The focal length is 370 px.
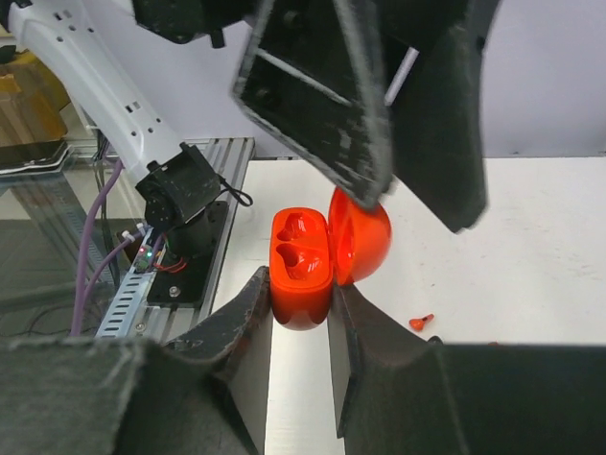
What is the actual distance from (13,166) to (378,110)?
801mm

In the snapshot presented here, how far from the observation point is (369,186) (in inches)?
4.47

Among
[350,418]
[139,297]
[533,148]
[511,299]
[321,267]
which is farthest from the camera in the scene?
[533,148]

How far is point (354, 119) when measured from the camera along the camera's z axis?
11.9 centimetres

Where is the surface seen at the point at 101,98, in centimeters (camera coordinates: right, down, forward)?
(-20.7, -13.3, 38.3)

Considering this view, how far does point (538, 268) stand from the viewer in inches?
18.67

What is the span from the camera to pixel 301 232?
5.36 inches

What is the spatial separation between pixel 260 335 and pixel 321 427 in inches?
11.73

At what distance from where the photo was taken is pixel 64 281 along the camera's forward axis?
866 millimetres

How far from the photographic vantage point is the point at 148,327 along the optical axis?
1.436 feet

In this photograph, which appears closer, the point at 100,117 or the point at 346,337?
the point at 346,337

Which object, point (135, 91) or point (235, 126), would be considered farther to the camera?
point (235, 126)

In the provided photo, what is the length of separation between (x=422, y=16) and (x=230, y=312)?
14.0 centimetres

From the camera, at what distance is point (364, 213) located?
117mm

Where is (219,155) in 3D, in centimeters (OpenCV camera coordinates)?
(-16.0, -13.8, 71.2)

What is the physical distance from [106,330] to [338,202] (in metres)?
0.418

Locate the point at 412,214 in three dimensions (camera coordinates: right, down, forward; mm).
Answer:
(165, -19, 560)

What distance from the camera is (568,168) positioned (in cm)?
63.0

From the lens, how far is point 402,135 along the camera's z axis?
0.171 m

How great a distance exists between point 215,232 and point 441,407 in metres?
0.519

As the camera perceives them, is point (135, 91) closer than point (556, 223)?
Yes

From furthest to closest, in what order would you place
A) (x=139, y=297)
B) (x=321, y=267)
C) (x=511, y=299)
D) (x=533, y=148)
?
(x=533, y=148) > (x=139, y=297) > (x=511, y=299) > (x=321, y=267)

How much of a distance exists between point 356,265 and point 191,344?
55 millimetres
